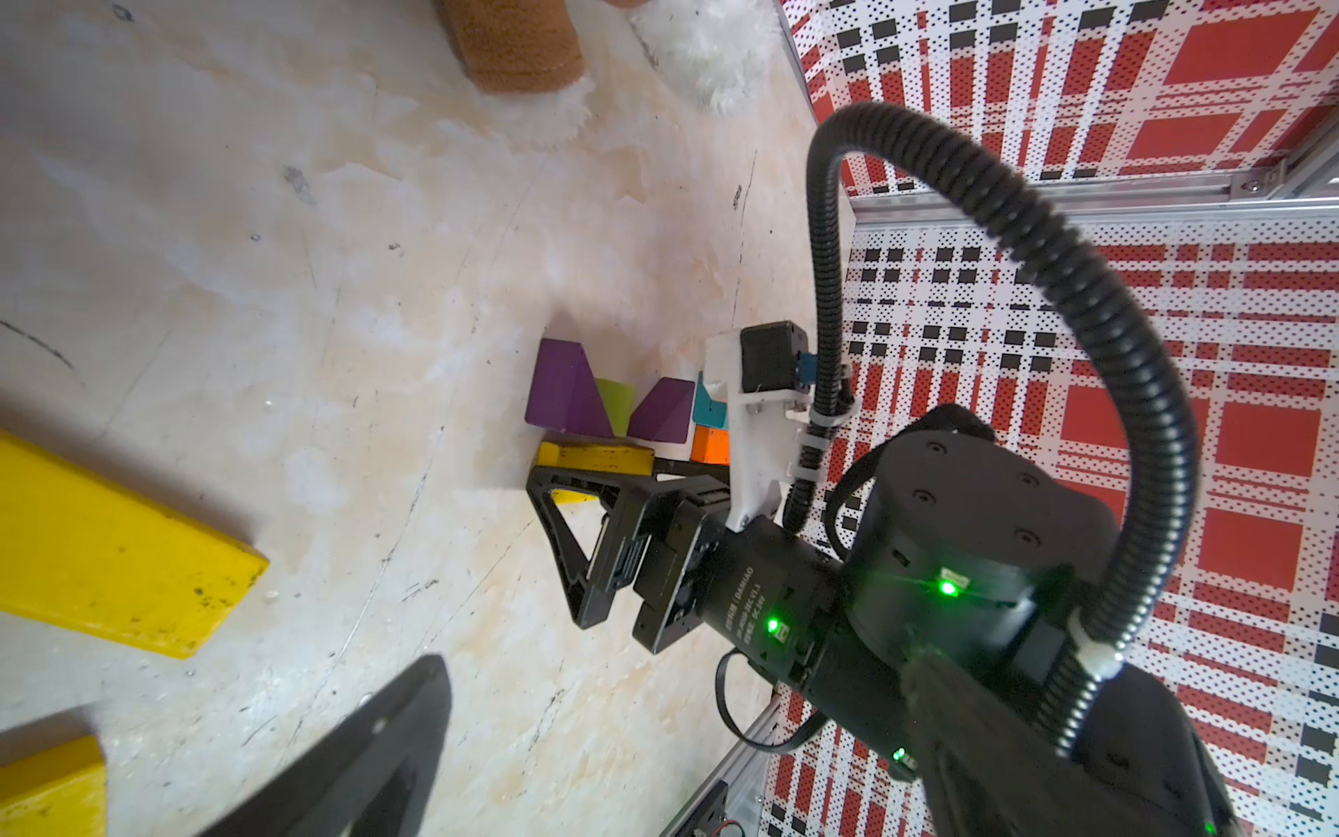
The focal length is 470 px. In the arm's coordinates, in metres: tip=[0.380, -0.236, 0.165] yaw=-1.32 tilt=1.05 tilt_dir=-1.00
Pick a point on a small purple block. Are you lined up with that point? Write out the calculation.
Small purple block: at (565, 408)
Going straight down, the gripper lands at: (328, 521)
Gap right in the picture ≈ 0.093 m
Gap up in the picture ≈ 0.027 m
Picture right, in the arm's axes = (cos(yaw), sin(yaw)) = (cos(-1.32), sin(-1.32)) = (0.248, -0.969)
Picture up, in the arm's axes = (-sin(yaw), cos(yaw)) = (0.969, 0.248)
Move = gap right × picture right + gap up × picture up = 0.093 × (0.248, -0.969) + 0.027 × (0.969, 0.248) = (0.049, -0.083) m
Target = tip + move = (0.380, -0.236) + (0.049, -0.083) = (0.429, -0.319) m
Distance to move = √(0.049² + (-0.083)²) = 0.096 m
Lined up (within 0.02 m)? 0.096 ≥ 0.02, so no
